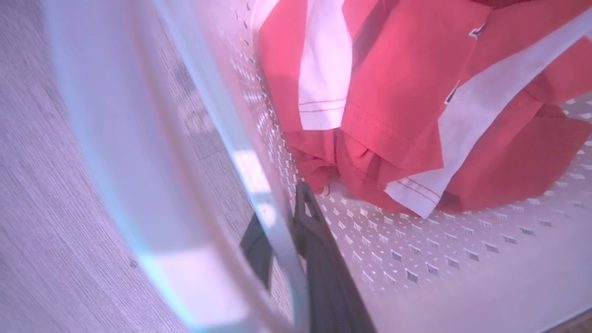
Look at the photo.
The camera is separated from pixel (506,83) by 111 mm.
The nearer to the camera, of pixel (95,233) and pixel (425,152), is pixel (425,152).
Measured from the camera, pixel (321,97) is 122 mm away.
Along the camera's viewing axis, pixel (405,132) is 118 mm out.
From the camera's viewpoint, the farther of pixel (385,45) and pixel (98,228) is pixel (98,228).
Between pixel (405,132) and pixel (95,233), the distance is 339 mm.
